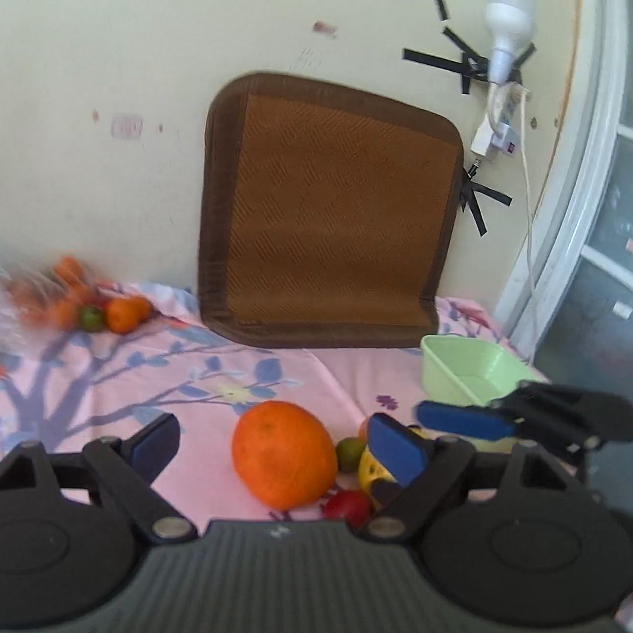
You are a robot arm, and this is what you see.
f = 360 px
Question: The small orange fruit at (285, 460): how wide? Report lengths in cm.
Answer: A grasp on the small orange fruit at (285, 460) requires a jaw opening of about 6.2 centimetres.

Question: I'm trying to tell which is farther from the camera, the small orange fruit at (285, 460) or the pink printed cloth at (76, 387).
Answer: Depth comparison of the small orange fruit at (285, 460) and the pink printed cloth at (76, 387): the farther is the pink printed cloth.

